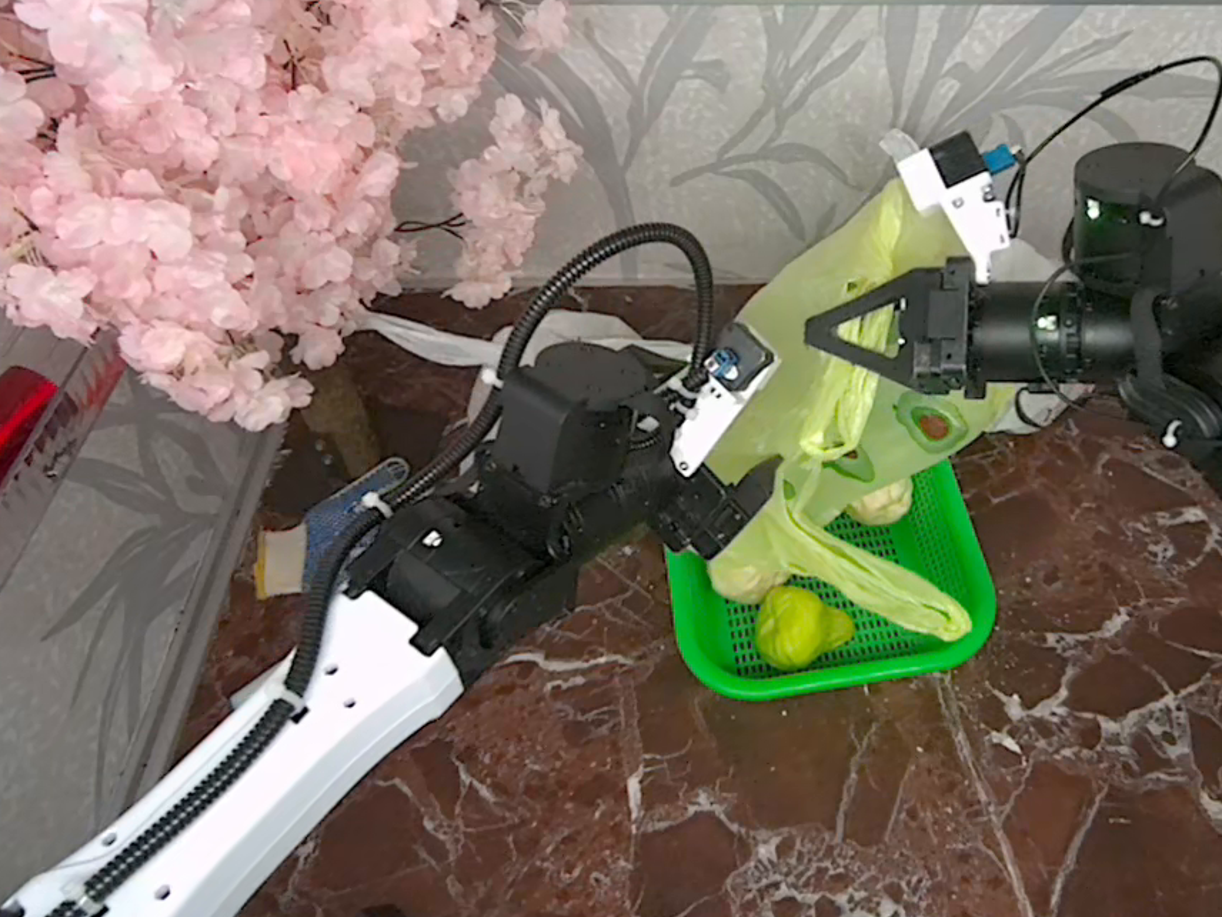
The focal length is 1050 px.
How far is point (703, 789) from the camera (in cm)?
86.9
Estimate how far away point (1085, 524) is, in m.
1.032
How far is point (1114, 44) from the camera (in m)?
1.046
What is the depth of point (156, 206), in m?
0.579
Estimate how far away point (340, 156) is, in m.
0.730
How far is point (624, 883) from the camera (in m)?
0.821
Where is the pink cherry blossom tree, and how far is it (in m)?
(154, 77), 0.547 m
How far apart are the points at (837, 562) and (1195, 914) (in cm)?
40.5
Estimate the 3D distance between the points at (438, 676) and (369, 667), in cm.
3.1
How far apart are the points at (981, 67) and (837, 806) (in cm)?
71.1
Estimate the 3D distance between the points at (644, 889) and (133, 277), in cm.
57.2
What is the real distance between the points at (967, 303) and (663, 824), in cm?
53.0
